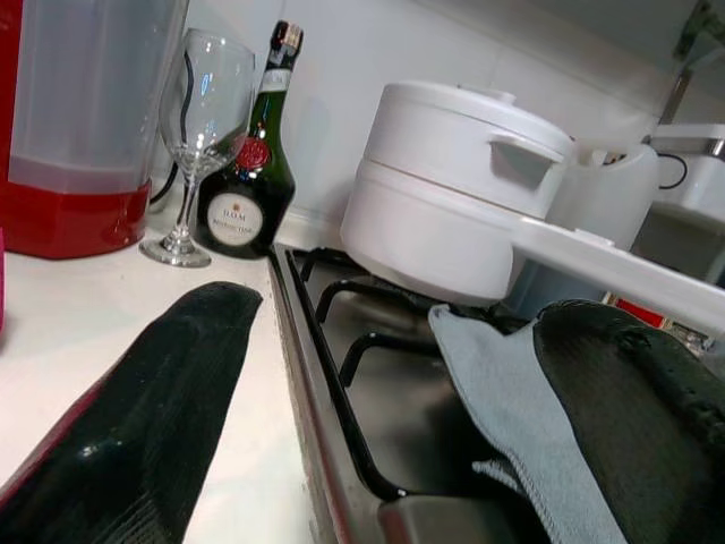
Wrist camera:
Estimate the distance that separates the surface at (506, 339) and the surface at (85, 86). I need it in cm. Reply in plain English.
The distance of the surface at (506, 339) from the surface at (85, 86) is about 35.6 cm.
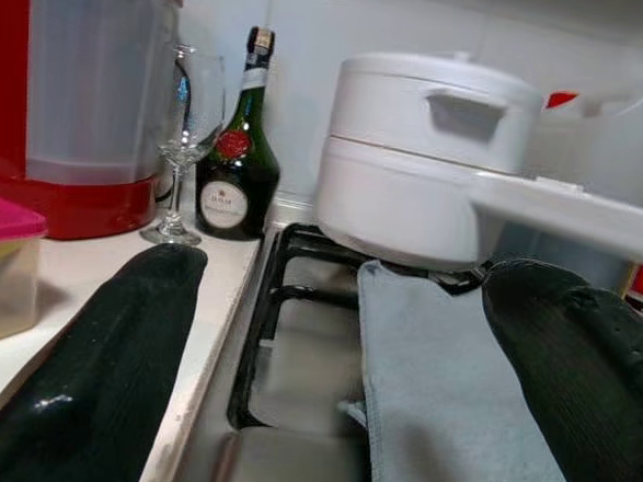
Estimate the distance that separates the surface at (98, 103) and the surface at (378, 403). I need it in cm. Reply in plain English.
The distance of the surface at (98, 103) from the surface at (378, 403) is about 36.7 cm.
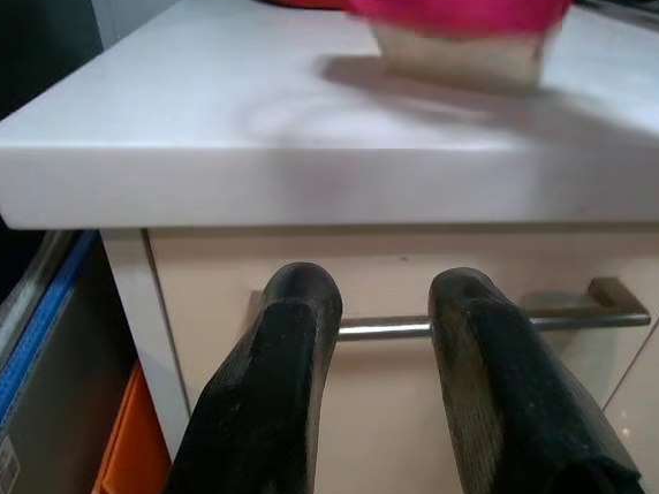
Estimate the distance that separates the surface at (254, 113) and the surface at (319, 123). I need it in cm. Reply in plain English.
The distance of the surface at (254, 113) from the surface at (319, 123) is about 3.1 cm.
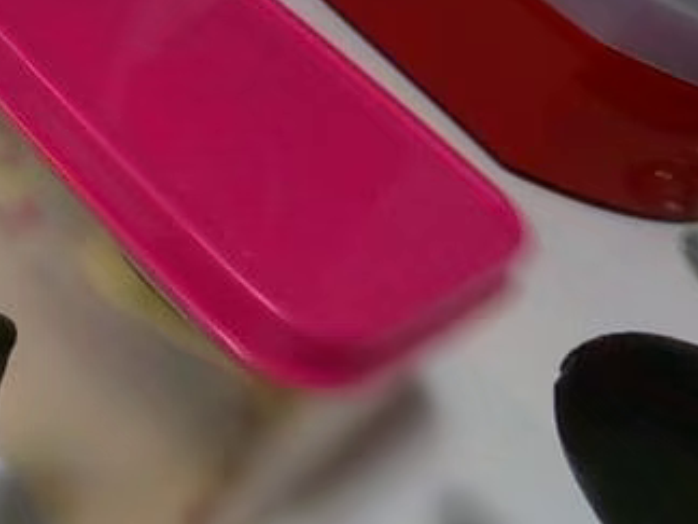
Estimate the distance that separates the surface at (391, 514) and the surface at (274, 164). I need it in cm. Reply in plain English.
The distance of the surface at (391, 514) from the surface at (274, 164) is about 8.7 cm.
